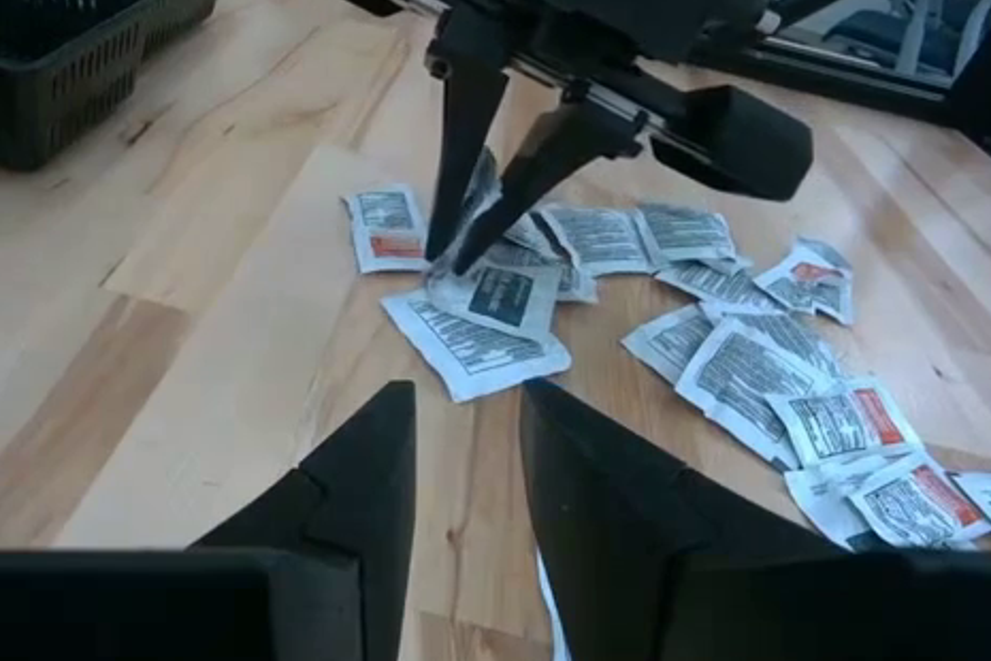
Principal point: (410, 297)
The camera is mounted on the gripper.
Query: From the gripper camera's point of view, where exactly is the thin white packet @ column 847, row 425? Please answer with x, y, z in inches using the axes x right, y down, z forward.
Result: (6.2, 1.8, 9.6)
